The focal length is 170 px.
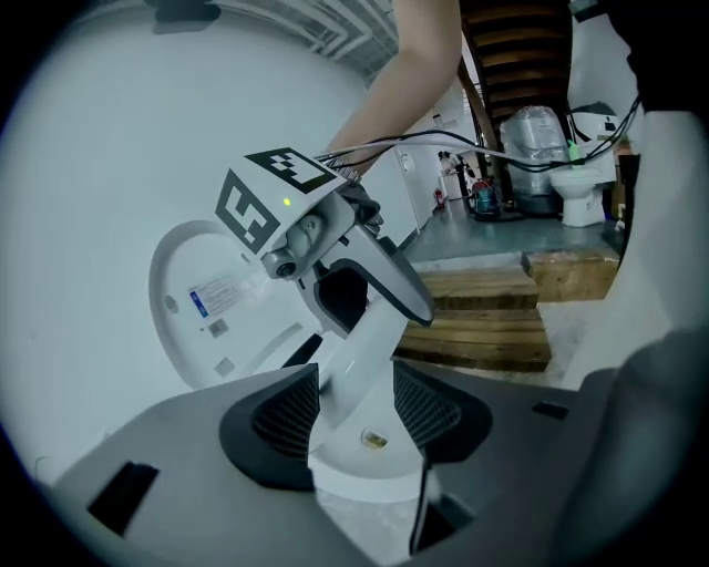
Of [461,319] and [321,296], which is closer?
[321,296]

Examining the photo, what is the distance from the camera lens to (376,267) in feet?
0.392

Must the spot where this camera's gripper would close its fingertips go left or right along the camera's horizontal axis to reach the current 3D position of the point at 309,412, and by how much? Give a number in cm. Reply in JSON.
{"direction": "left", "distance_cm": 3.4}

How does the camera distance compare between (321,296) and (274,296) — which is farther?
(274,296)

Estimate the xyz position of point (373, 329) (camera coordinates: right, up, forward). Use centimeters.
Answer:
(1.3, -3.5, 11.7)

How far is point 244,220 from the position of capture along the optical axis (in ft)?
0.349

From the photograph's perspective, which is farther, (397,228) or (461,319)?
(397,228)

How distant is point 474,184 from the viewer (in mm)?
1757

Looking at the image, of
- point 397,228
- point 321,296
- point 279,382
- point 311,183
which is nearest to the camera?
point 279,382

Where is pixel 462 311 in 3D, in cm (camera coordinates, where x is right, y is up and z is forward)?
(64.0, -18.2, 89.7)

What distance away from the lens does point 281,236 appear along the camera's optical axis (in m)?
0.117

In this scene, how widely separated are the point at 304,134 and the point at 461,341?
1.424m

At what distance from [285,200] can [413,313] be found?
11.7 centimetres

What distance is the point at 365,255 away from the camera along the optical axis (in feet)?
0.393

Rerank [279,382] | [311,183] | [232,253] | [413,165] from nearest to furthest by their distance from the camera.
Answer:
[279,382] → [311,183] → [232,253] → [413,165]

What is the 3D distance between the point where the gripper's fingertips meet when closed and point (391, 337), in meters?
0.025

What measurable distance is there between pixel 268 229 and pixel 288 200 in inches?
1.12

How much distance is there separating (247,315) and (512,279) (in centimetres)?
133.0

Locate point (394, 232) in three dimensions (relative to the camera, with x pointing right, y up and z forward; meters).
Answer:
(0.372, 0.471, 1.529)

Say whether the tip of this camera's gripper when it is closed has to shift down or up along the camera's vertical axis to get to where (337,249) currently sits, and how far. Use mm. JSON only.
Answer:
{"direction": "up", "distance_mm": 78}

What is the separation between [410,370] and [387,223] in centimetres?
147.8

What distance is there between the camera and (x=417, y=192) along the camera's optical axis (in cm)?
218.2

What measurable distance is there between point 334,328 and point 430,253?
1.444 m

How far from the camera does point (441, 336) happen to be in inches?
33.01

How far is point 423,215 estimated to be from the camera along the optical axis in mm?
2343

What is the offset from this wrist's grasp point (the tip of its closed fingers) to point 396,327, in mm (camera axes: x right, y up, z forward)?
(23, 18, 13)

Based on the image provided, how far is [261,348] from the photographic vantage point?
0.464 m
